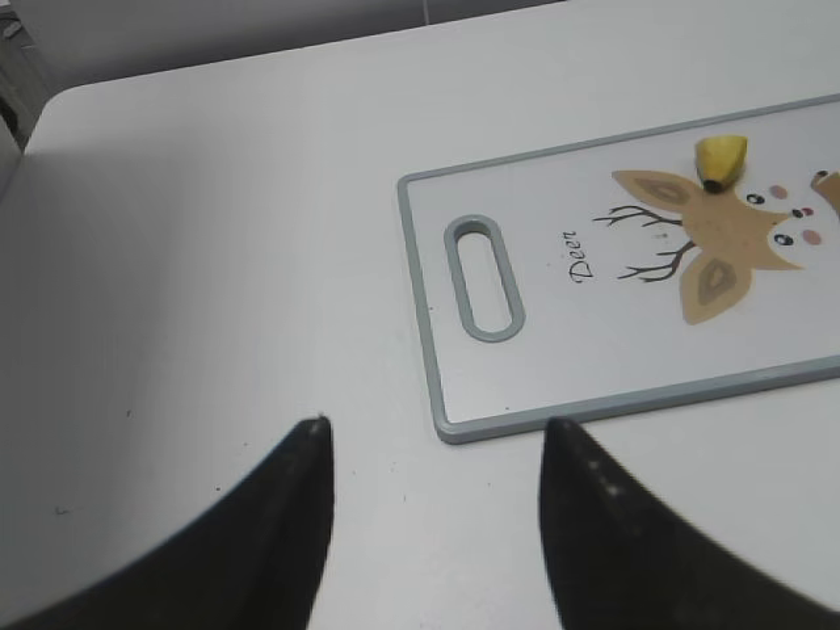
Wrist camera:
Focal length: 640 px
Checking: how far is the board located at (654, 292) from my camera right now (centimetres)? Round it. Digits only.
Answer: 40
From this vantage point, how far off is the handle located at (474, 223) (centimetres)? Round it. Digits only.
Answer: 46
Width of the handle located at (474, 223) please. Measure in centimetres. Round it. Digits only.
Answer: 4
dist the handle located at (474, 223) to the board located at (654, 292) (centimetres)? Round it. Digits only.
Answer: 13
